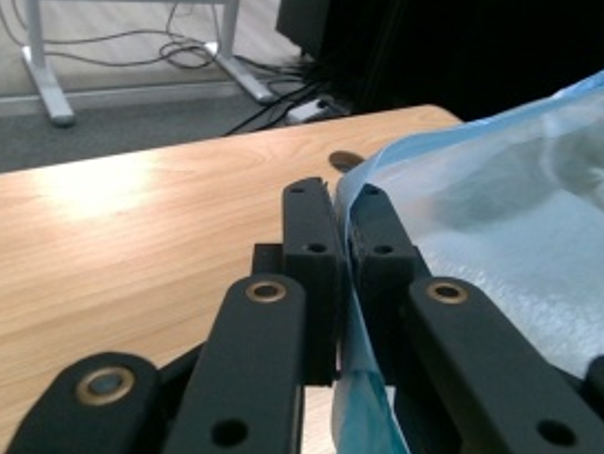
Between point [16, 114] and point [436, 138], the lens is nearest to point [436, 138].
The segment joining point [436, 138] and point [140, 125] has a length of 1.58 m.
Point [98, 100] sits 1.64 m from the camera.
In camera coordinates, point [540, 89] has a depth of 1.30 m.
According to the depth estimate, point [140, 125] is 1.60 m from the camera.
